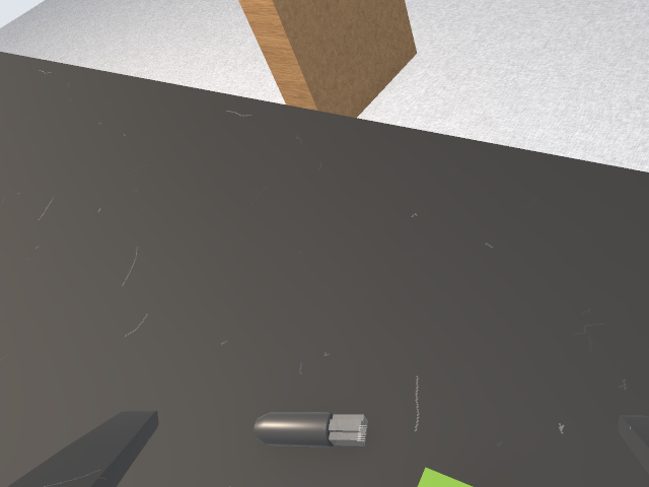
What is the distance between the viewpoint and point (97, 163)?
50.6 cm

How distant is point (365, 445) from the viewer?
244 mm

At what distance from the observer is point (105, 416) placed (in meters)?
0.307

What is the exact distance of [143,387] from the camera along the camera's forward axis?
0.312 metres

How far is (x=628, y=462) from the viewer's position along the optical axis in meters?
0.202

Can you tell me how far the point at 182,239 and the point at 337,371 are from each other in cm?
17.0

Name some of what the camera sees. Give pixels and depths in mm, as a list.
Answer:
- plug (310, 429): 243 mm

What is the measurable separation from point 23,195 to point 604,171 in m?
0.477

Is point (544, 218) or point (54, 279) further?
point (54, 279)

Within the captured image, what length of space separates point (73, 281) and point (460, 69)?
1.652m

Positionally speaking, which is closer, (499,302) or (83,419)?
(499,302)

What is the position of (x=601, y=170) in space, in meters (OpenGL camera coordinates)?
(0.159, 0.042, -0.302)

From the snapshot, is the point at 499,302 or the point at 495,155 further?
the point at 495,155

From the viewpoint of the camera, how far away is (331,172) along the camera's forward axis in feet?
1.263

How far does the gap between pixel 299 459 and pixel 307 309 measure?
0.084 m

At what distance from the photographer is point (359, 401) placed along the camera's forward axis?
260 millimetres

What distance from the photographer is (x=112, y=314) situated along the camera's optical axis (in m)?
0.362

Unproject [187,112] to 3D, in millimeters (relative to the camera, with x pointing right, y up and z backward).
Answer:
(-127, 122, -518)
